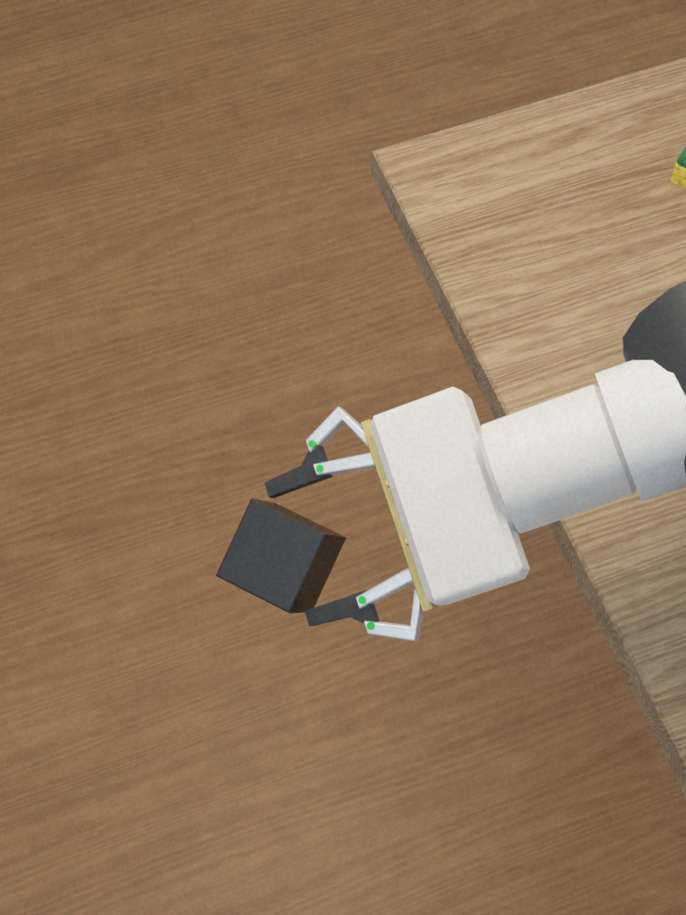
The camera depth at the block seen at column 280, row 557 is 75.5 centimeters.
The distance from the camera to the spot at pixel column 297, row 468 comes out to 77.7 centimeters.
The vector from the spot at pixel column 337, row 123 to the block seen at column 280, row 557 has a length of 150.2 centimeters.
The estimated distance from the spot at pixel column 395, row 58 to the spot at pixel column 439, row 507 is 161.4 centimeters.
